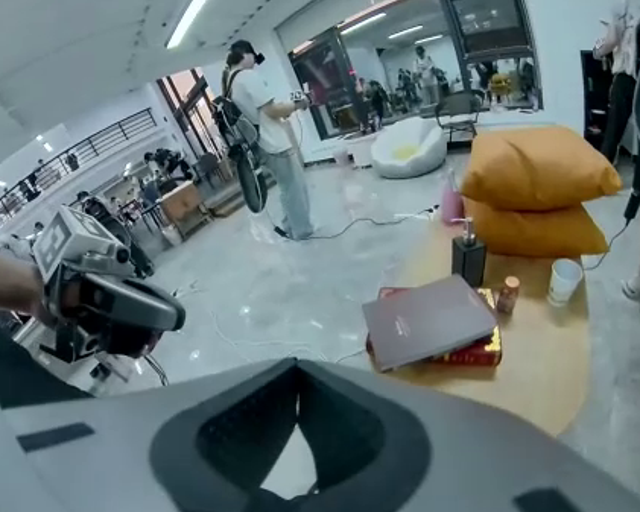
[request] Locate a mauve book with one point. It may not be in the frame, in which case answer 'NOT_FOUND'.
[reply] <430, 318>
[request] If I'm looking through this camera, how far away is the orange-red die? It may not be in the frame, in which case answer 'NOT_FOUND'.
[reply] NOT_FOUND
